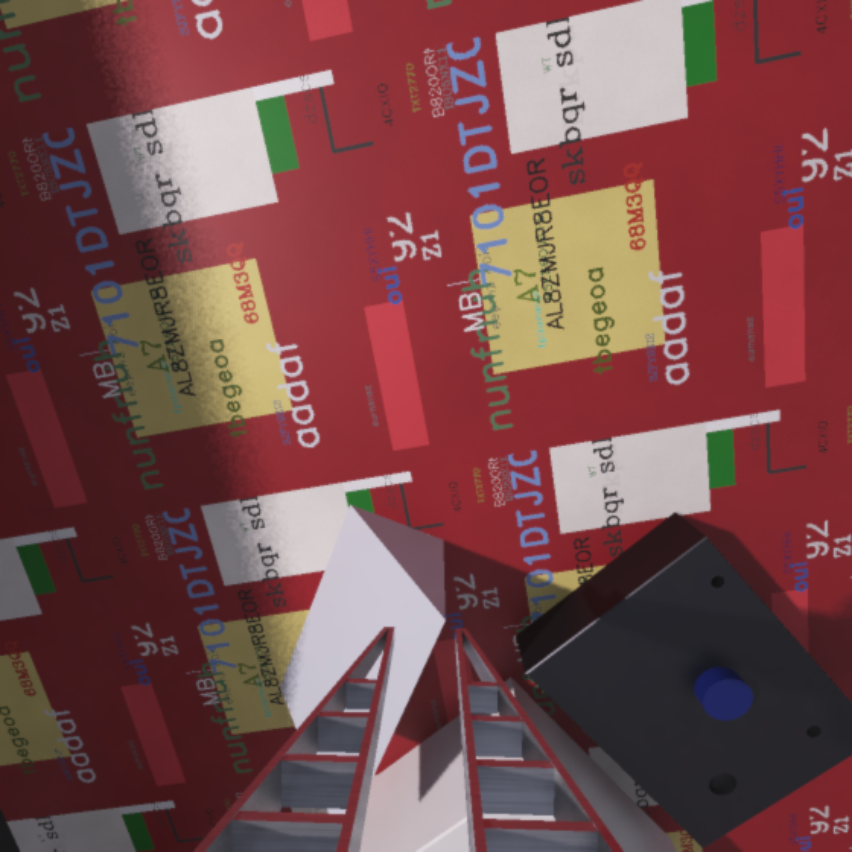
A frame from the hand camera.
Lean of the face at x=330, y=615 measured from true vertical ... 37 deg
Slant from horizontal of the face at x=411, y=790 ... 90 deg
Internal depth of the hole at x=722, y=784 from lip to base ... 0.3 centimeters
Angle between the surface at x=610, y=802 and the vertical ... 0 deg
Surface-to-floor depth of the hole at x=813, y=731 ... 0.3 centimeters
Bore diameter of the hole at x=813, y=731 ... 0.6 centimeters
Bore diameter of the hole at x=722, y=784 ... 1.2 centimeters
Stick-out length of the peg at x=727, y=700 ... 0.7 centimeters
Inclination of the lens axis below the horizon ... 78 deg
